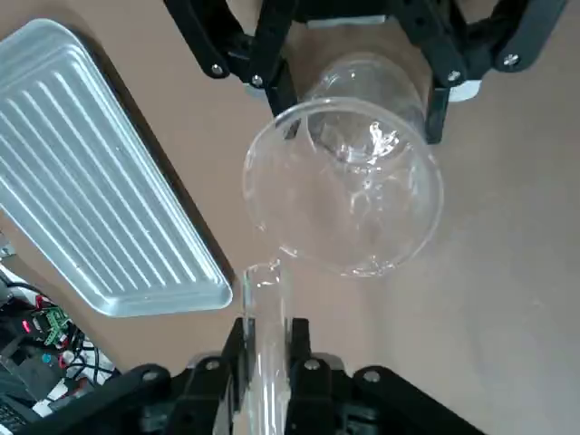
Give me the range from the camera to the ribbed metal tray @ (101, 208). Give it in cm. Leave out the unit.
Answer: 31.8
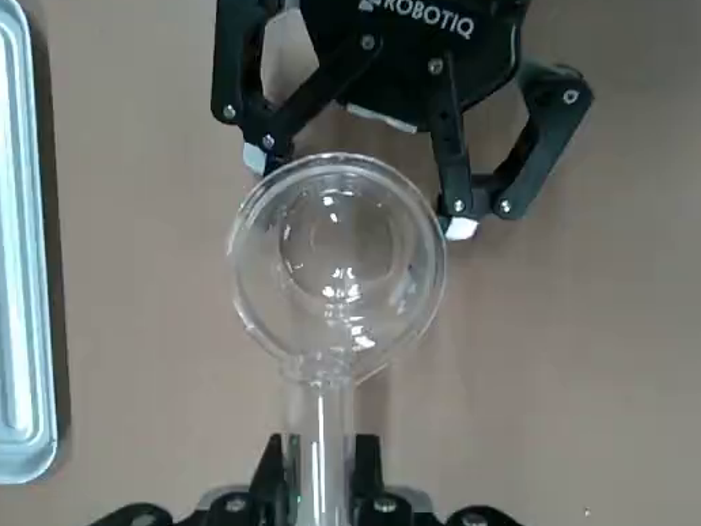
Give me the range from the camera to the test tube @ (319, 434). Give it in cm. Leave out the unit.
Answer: 13.8
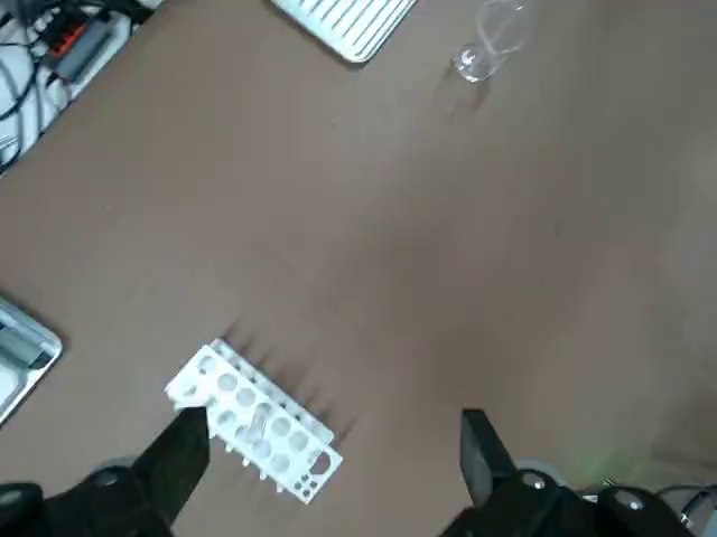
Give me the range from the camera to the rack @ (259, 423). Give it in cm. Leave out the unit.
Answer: 52.6
